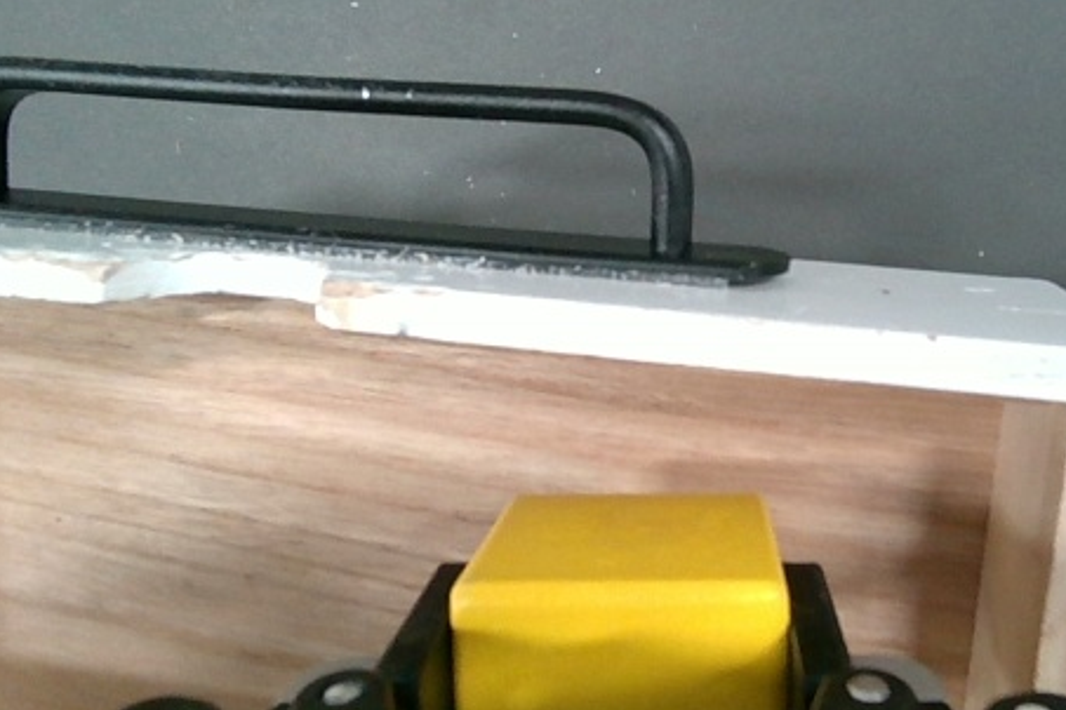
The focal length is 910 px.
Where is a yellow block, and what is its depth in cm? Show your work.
Location: (620, 617)
Edges: (457, 679), (787, 679)
Span in the image = 787 - 457 = 330 px
Physical span ≈ 4.7 cm
Distance from the camera = focal length × physical span / span in the image = 910 × 4.7 / 330 = 13.0 cm
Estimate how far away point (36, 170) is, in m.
0.351
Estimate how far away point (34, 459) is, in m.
0.243
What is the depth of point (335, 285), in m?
0.159
